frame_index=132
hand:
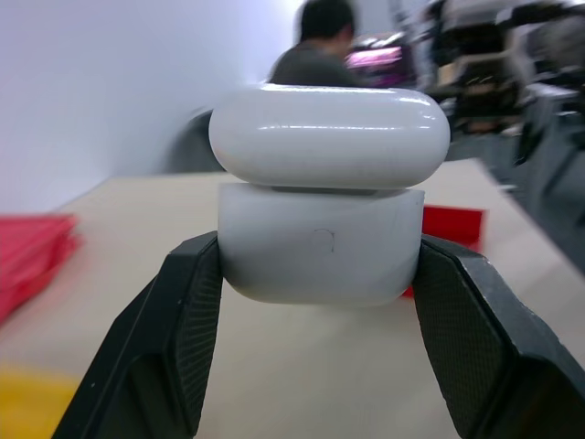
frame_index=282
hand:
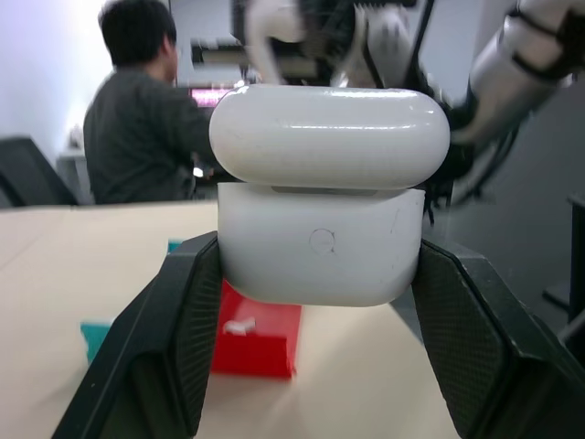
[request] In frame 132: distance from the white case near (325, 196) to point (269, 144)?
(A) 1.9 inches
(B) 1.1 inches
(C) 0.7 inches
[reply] C
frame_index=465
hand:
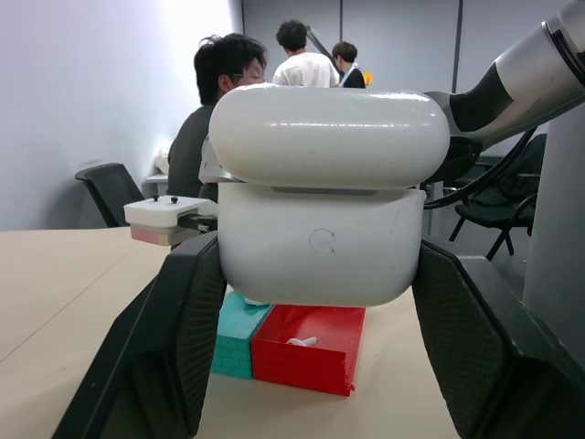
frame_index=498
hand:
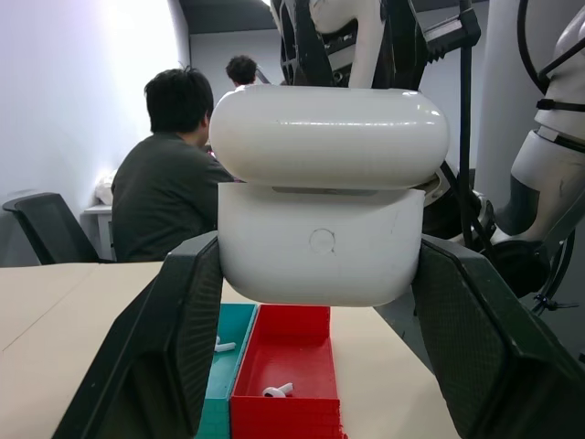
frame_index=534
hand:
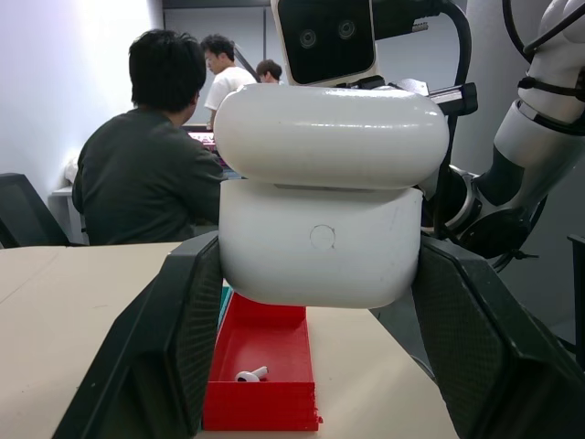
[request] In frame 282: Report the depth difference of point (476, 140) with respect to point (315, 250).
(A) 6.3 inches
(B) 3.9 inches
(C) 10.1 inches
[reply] C
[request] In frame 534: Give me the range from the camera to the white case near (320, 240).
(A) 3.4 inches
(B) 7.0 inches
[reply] A
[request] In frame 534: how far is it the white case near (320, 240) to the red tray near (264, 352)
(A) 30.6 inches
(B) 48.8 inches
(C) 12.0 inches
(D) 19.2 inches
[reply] C
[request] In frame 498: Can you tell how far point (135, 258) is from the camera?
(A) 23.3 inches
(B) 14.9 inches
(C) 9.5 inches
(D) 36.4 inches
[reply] D
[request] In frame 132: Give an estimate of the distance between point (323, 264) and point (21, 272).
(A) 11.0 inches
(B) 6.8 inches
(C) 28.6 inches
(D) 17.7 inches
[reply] D
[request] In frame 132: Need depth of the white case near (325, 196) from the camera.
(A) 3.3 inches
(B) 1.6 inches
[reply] A
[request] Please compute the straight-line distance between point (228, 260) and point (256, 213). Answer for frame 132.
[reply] 0.6 inches
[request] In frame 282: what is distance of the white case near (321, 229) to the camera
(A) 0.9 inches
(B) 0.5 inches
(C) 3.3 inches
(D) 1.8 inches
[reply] C
